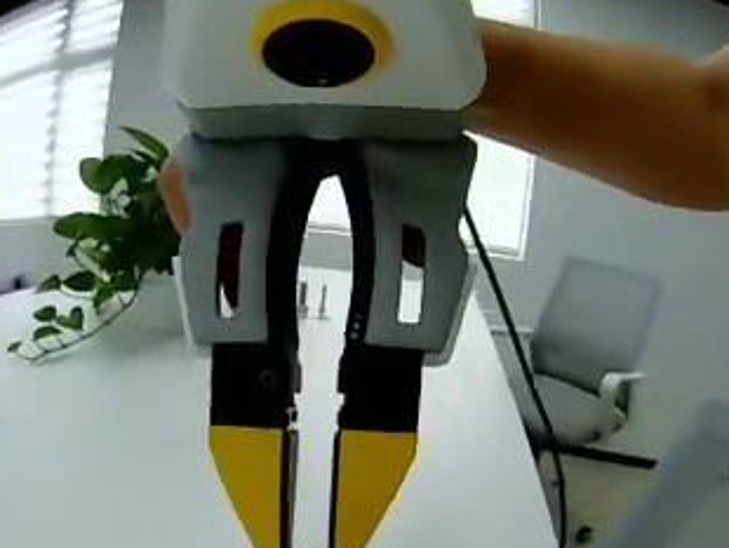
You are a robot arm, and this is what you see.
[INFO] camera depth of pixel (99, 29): 274.8 centimeters.
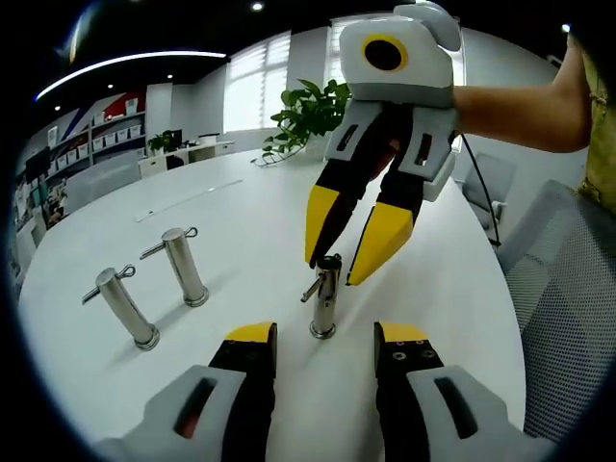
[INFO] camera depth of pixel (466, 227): 31.0 centimeters.
